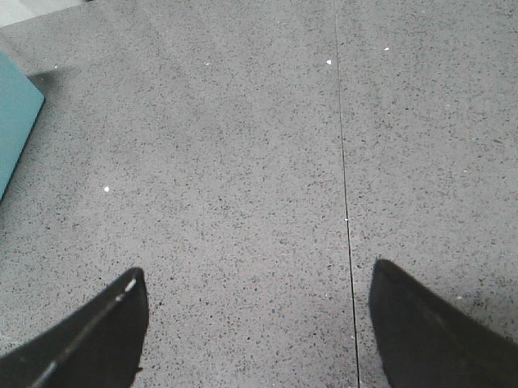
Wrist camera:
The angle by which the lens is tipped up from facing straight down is 33°.
